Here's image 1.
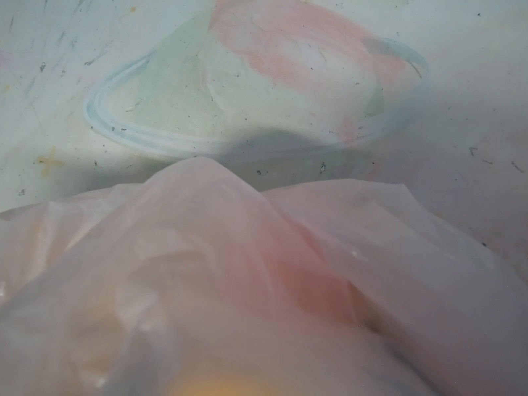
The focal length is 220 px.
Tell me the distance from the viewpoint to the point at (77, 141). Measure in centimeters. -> about 18.2 cm
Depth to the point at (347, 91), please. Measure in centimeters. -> about 18.0 cm
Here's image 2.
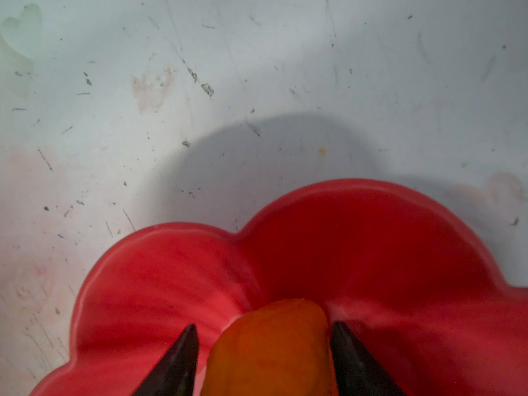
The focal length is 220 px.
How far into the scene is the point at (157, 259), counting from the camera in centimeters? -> about 9.3 cm
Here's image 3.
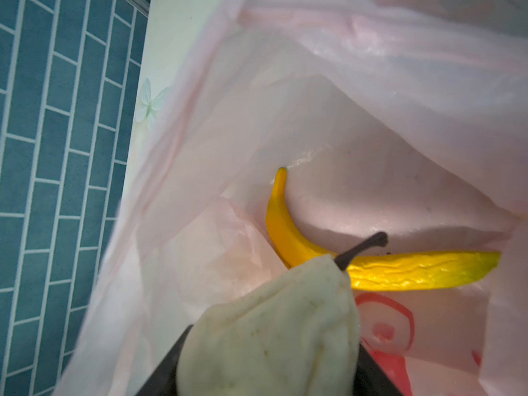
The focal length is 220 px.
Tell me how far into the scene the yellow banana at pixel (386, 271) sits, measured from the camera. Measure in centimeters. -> about 17.4 cm
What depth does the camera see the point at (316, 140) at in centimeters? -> about 24.2 cm
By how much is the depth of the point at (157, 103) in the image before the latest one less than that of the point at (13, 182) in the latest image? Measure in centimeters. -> 24.9 cm
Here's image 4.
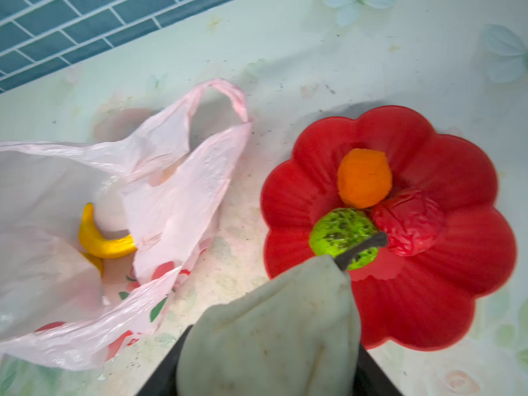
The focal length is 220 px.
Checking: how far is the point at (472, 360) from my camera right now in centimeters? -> about 24.3 cm
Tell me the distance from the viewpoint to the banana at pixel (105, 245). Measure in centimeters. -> about 35.7 cm
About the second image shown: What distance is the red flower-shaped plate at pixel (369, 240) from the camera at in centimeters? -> about 8.8 cm
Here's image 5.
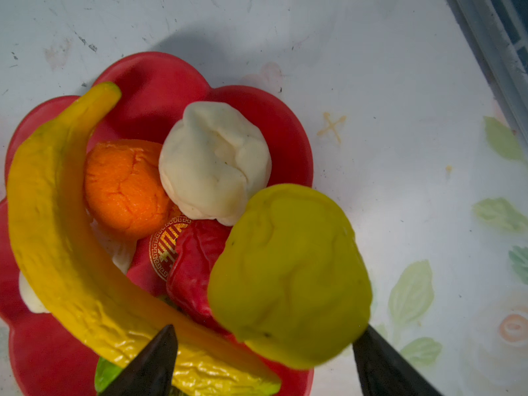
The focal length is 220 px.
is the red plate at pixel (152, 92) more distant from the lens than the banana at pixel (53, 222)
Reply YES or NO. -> YES
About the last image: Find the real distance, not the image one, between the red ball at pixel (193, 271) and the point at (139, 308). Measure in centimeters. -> about 3.3 cm
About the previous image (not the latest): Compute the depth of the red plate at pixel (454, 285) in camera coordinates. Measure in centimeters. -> about 23.4 cm
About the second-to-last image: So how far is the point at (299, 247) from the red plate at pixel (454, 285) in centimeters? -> about 16.7 cm
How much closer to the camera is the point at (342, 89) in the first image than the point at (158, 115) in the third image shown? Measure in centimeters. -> 24.4 cm
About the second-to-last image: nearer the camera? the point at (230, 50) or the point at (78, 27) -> the point at (230, 50)
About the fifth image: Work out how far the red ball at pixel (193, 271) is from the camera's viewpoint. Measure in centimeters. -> about 12.9 cm
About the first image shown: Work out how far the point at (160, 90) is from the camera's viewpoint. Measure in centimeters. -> about 18.7 cm
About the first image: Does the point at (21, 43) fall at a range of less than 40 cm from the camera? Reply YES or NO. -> YES
